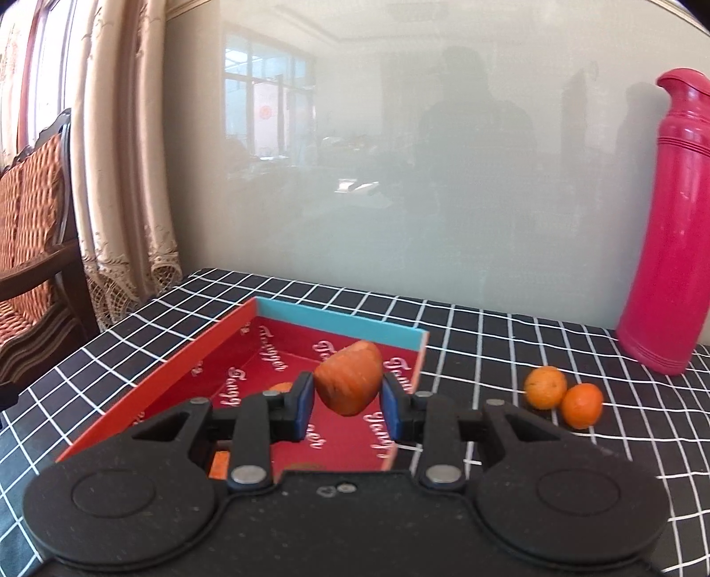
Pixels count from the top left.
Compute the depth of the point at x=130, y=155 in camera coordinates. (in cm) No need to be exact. 46
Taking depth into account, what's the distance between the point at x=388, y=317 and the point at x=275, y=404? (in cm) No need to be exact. 31
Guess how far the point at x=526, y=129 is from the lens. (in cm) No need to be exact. 33
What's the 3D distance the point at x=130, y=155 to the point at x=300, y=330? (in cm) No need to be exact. 48
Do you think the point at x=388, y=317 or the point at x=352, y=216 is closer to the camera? point at x=388, y=317
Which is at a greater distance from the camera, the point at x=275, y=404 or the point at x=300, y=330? point at x=300, y=330
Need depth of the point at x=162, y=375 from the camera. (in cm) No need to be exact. 21
